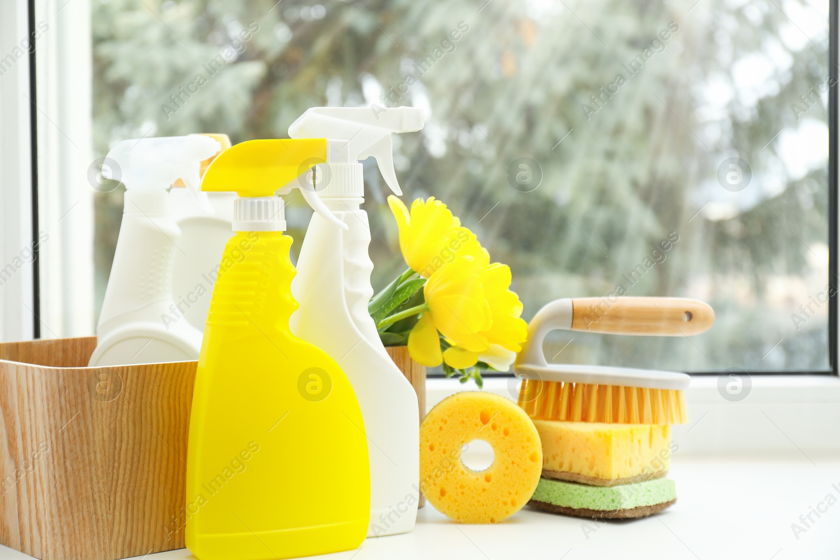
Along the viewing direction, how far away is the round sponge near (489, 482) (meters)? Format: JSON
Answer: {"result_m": 0.669}
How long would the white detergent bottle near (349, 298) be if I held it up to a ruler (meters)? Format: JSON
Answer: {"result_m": 0.274}
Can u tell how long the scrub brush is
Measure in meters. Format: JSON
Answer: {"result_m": 0.146}
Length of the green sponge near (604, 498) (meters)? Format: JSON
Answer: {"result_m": 0.101}
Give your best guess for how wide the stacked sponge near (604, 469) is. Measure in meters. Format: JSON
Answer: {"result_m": 0.064}
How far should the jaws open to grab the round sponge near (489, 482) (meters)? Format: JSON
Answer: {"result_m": 0.089}
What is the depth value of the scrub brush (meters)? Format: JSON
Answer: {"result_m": 0.701}
